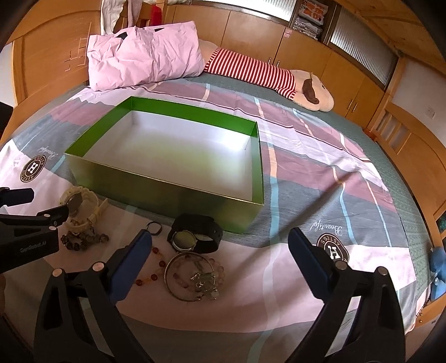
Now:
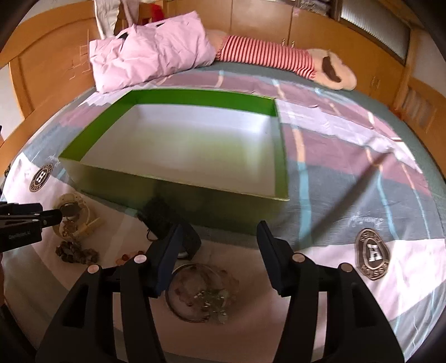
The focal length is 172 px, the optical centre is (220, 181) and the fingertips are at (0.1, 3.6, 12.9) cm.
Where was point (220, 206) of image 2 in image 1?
[207, 206]
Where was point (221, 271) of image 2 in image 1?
[210, 259]
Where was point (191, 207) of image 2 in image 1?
[183, 205]
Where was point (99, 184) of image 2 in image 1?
[101, 180]
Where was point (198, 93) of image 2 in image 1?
[191, 108]
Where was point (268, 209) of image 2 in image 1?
[247, 212]
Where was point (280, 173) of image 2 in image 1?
[257, 184]
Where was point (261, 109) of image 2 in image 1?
[243, 129]
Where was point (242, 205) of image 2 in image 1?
[226, 207]
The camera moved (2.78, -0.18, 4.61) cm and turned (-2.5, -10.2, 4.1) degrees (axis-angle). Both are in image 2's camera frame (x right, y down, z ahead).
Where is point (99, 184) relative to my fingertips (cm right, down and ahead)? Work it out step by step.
Match in image 1: (101, 180)
Lens distortion: too large to triangulate
Depth ≈ 16.5 cm
Right of the camera ≈ -14.1 cm
Down from the camera ≈ 0.3 cm
From the fingertips = (right, down, depth) - fingertips = (-14.1, 0.3, 16.5) - (0.1, 3.6, 12.9) = (-14.2, -3.3, 3.6) cm
Between the fingers? no
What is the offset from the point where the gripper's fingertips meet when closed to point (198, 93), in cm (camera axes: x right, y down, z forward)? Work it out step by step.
Match in image 1: (191, 108)
Lens distortion: noticeable, but triangulation still works here
Without the rotation = (191, 108) rotated by (2.5, 10.2, -4.1) degrees = (216, 101)
Shift in x = 216 - 198 = 18 px
Pixels from centre = 216 - 220 = -4 px
Depth = (focal length · move right - pixels from centre · move ahead) / shift = (172 · 2.78 - (-4) · 4.61) / 18 = (478.16 - (-18.44)) / 18 = 496.6 / 18 = 27.6 cm
Right of the camera ≈ -3.8 cm
Down from the camera ≈ -15.8 cm
From the fingertips = (right, down, depth) - fingertips = (-3.8, -15.8, 27.6) - (0.1, 3.6, 12.9) = (-3.9, -19.4, 14.7) cm
Between the fingers? no
